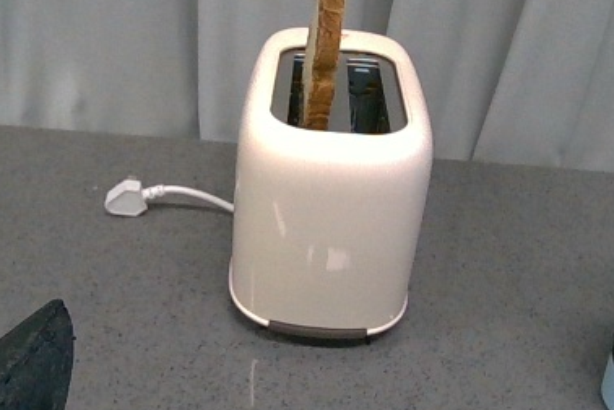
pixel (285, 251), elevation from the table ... 0.085 metres.
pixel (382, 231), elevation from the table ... 0.106 metres.
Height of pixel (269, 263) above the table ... 0.071 metres.
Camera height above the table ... 0.350 metres.
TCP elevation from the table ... 0.278 metres.
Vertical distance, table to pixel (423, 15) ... 0.160 metres.
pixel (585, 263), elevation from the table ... 0.000 metres.
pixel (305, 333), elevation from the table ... 0.016 metres.
